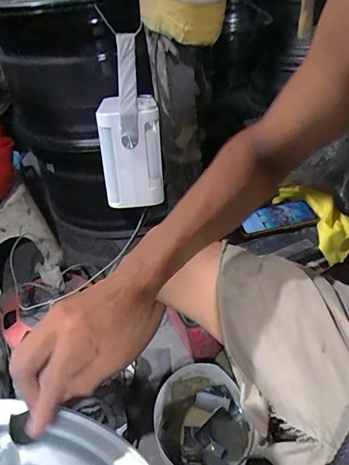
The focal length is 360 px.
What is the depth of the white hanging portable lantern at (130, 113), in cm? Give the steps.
Opposite edges: (122, 33), (134, 208)
Real size ≈ 28.9 cm
Size in pixels = sqrt((134 - 122)^2 + (208 - 33)^2) = 175 px
Depth = focal length * real size / size in pixels = 360 * 28.9 / 175 = 59.5 cm
